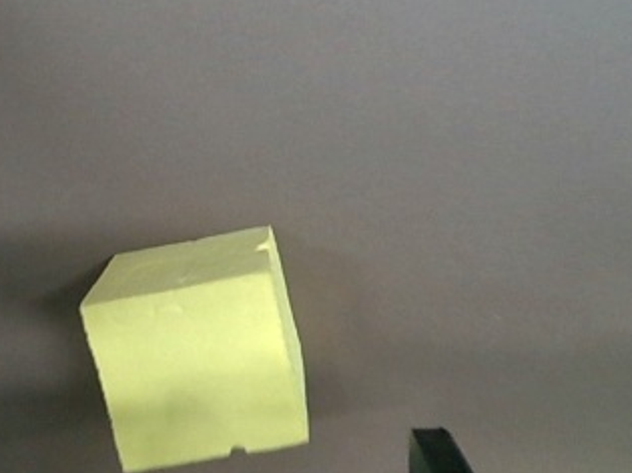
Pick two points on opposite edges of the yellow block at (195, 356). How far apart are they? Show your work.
True size: about 7.7 cm
Edges: (173, 243), (215, 457)
Size in the image = sqrt((215 - 173)^2 + (457 - 243)^2) = 218 px
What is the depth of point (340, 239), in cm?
29.2
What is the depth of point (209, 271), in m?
0.247
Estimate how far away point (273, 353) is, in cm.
23.6
